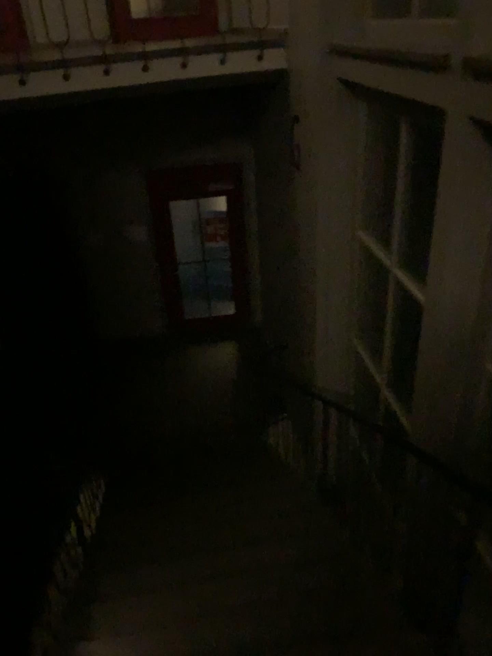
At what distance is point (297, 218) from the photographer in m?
4.37

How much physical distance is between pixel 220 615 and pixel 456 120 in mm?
2302

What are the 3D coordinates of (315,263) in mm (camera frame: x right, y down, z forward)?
(545, -441, 4219)

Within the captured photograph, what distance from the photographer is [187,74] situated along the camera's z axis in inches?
161

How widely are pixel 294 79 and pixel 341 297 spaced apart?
1558 mm

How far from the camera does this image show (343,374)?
4.32 metres

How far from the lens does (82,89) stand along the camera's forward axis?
3.94 meters

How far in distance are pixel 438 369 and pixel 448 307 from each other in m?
0.32

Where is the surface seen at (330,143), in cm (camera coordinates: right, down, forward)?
(57, -117, 359)

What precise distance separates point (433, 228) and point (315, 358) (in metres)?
2.63

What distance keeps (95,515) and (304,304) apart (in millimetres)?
2326

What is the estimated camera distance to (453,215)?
2041mm

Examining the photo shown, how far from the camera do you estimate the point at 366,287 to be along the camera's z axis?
3574 millimetres

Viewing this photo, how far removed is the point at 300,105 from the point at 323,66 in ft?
1.96

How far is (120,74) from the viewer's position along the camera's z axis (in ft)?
12.9

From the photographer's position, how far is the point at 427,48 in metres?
2.09

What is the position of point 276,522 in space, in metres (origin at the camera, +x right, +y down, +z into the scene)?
(0.20, 1.29, 3.49)

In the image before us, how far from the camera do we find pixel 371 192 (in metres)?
3.61

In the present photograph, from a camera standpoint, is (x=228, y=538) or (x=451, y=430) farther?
(x=228, y=538)
